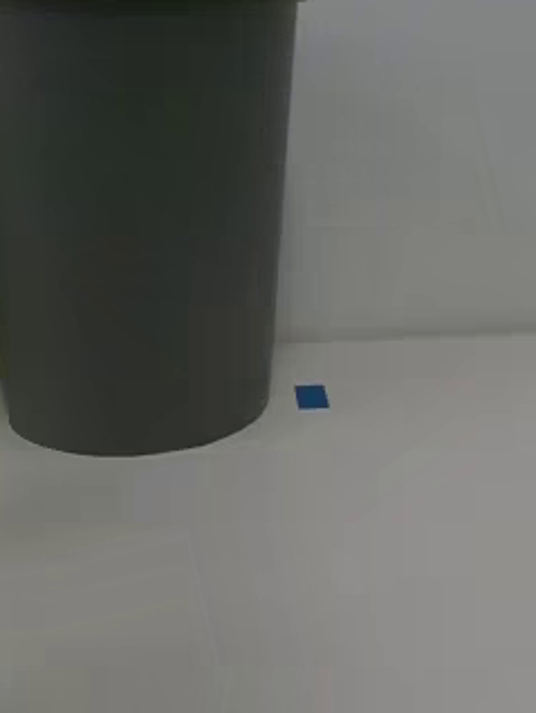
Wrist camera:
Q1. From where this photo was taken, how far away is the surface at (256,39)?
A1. 0.417 m

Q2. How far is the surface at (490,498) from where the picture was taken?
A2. 0.423 m

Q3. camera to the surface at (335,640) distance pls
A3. 0.324 m

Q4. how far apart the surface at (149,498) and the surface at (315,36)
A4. 0.320 m

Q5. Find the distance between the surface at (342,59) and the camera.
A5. 0.574 m

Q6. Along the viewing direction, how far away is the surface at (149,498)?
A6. 0.428 m

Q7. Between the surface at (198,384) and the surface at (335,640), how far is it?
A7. 0.181 m

